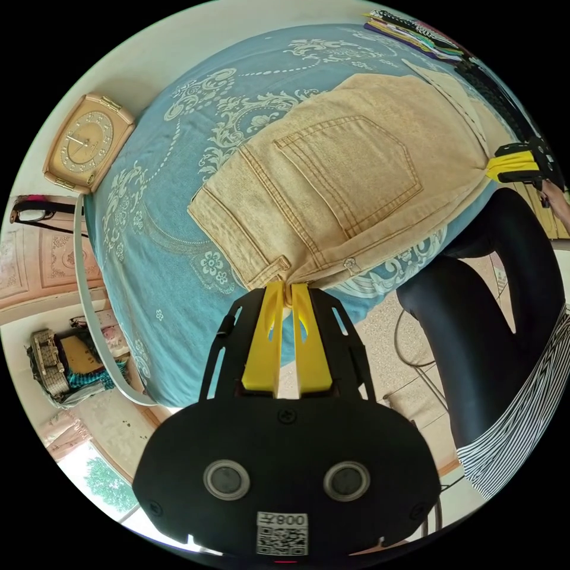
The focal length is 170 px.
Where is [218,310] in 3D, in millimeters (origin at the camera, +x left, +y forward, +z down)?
(130, 303, 42)

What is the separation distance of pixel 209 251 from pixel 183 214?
120mm

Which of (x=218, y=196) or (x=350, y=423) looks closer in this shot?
(x=350, y=423)

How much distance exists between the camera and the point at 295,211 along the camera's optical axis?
0.22m

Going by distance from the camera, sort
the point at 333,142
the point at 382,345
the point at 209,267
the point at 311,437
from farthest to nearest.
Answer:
the point at 382,345 > the point at 209,267 > the point at 333,142 > the point at 311,437

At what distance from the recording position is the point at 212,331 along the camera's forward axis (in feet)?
1.02

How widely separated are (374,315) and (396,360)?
1.270 feet

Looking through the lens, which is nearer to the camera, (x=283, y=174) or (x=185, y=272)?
(x=283, y=174)

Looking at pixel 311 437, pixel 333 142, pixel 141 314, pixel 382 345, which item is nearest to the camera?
pixel 311 437

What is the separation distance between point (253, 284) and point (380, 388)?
4.116 ft

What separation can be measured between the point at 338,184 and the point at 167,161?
447 millimetres

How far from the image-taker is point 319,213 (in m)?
0.22

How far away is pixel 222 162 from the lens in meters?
0.27

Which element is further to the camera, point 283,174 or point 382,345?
point 382,345

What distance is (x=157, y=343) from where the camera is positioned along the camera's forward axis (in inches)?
14.00

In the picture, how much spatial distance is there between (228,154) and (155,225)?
0.808ft

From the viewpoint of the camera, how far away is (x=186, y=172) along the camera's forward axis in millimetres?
288

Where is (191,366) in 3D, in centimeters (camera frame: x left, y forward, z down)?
(23.0, 33.8, 18.8)

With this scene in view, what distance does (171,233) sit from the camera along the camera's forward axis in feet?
1.02

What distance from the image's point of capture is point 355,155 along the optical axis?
0.20 m

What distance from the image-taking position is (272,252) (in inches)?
9.59

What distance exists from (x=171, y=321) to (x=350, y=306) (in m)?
0.39

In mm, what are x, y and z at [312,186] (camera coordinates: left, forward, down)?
(-38, 214, -149)
